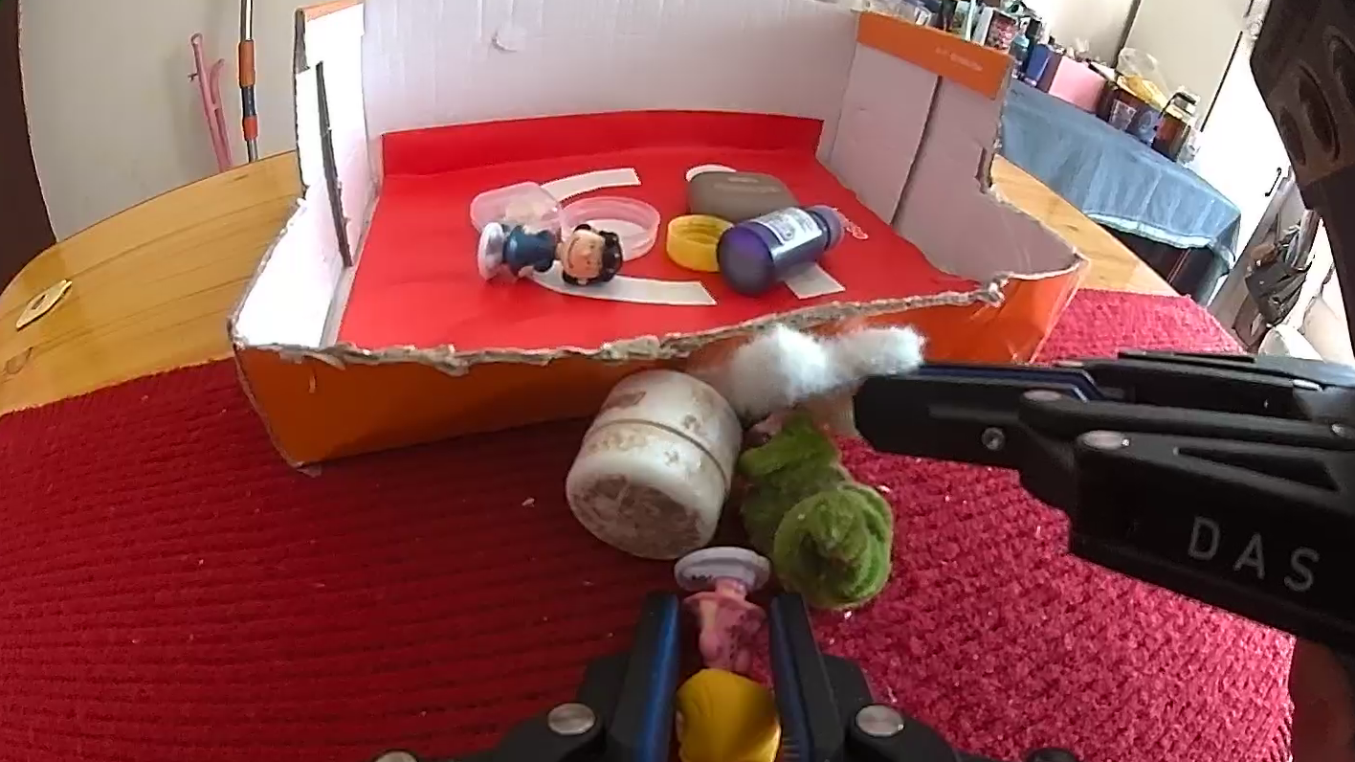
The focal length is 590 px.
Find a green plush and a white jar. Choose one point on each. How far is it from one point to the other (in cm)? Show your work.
Green plush: pixel (826, 530), depth ~ 11.4 cm
White jar: pixel (651, 478), depth ~ 11.6 cm
Difference in the image plane ~ 3.6 cm
Depth difference = 11.6 - 11.4 = 0.2 cm
Total distance = sqrt(difference in the image plane**2 + depth difference**2) = sqrt(3.6**2 + 0.2**2) = 3.6 cm
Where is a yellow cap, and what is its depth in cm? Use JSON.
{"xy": [693, 236], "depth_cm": 23.0}
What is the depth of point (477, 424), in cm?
14.3
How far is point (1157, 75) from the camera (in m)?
1.12
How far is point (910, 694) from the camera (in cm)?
12.6
